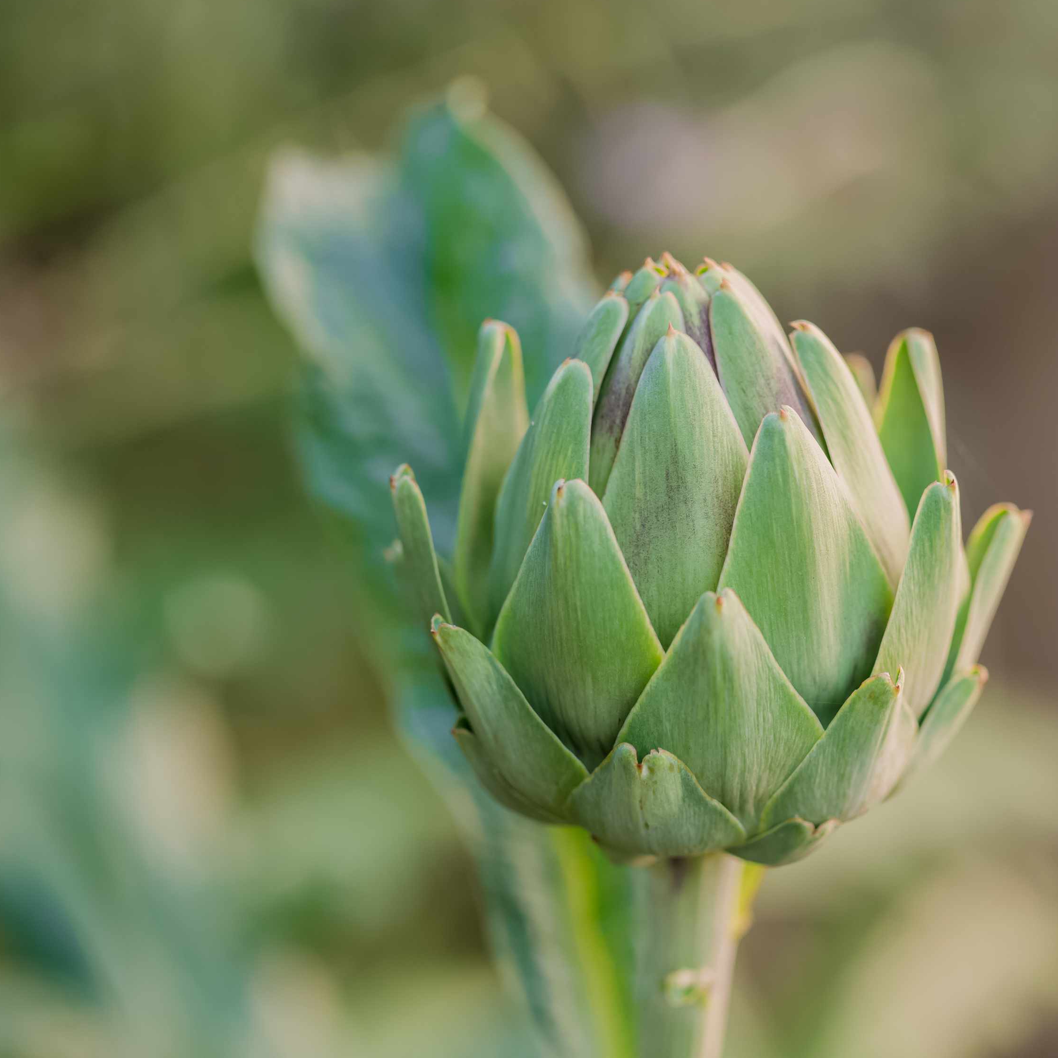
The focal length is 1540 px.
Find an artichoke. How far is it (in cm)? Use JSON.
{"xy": [705, 573], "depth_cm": 20.4}
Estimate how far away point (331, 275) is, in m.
0.279
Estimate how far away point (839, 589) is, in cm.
20.7
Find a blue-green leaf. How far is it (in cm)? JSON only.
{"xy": [359, 338], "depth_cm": 27.5}
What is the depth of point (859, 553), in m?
0.209
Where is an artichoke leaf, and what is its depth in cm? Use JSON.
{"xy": [806, 568], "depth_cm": 20.4}
